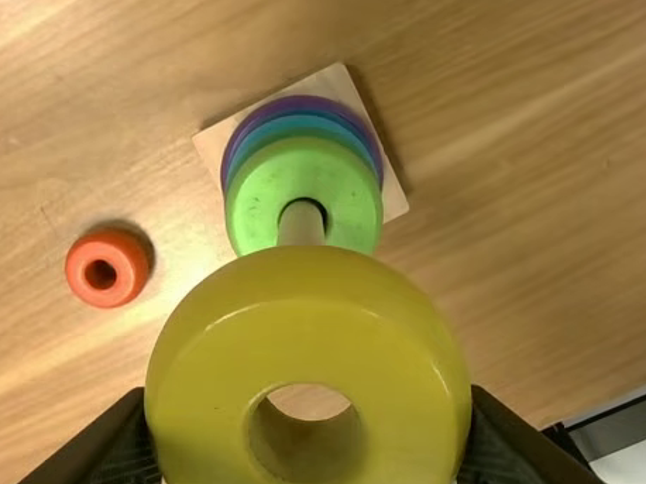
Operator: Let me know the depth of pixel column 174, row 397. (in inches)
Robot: 3.0 in
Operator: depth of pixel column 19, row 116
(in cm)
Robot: 28.3 cm
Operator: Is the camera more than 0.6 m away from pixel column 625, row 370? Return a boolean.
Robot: false
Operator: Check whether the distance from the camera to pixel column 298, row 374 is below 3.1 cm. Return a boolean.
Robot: false
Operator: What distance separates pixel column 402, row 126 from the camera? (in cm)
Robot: 29.4 cm
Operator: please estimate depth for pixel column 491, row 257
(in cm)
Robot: 31.8 cm
